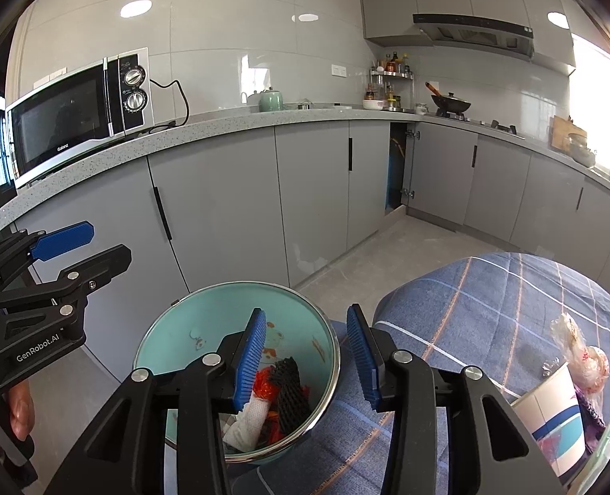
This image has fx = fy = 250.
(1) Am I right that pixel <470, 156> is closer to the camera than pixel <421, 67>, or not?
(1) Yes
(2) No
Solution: (1)
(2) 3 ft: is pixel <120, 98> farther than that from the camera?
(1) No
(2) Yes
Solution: (1)
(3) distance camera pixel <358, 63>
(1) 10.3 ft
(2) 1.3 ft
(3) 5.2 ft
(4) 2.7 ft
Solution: (3)
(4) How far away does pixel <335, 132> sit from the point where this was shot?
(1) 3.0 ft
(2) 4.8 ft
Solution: (1)
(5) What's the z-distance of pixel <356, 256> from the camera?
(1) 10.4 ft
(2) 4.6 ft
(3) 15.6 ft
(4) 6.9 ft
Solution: (2)
